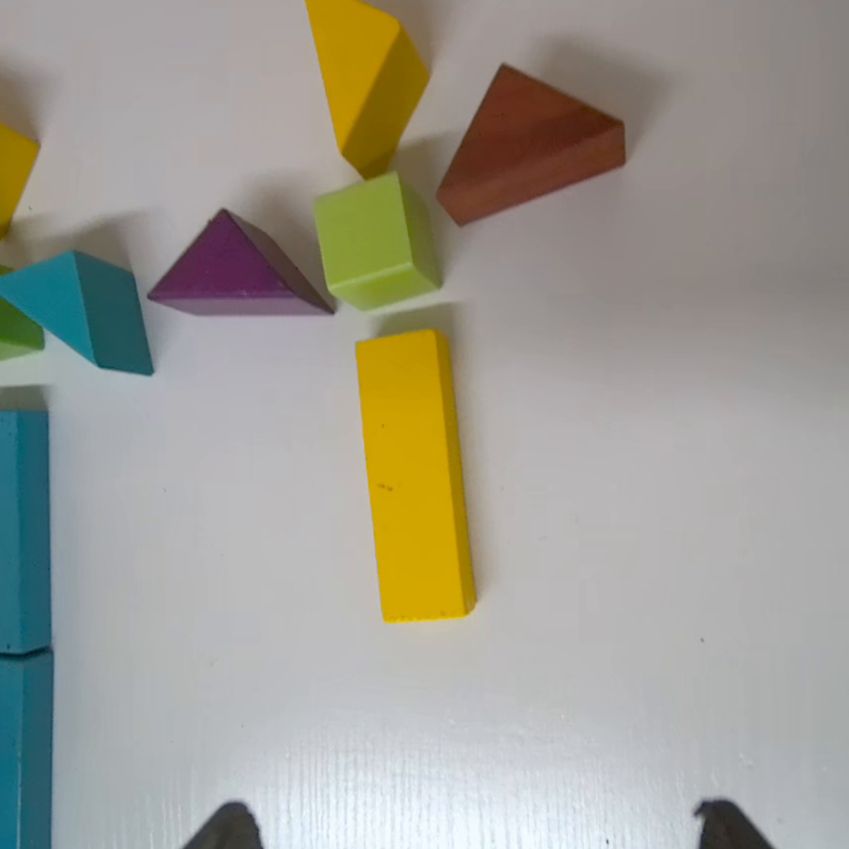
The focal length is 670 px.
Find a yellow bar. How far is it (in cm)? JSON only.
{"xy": [408, 412], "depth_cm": 22.4}
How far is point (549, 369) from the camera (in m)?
0.23
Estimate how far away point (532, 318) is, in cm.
23.0
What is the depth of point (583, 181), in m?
0.23
